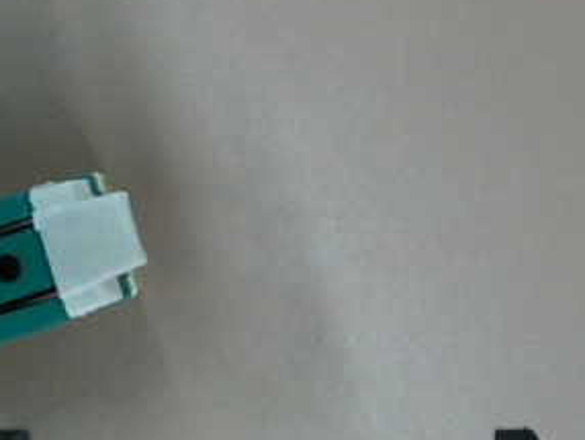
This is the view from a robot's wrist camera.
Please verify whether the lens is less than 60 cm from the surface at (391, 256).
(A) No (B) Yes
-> B
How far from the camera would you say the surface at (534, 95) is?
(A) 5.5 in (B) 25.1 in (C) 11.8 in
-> C
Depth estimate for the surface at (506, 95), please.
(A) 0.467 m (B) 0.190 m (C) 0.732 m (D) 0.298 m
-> D
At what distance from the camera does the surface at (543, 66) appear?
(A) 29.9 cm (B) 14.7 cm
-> A
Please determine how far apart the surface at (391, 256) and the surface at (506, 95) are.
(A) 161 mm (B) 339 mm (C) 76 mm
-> C
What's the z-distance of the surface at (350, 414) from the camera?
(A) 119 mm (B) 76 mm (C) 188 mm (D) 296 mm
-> D
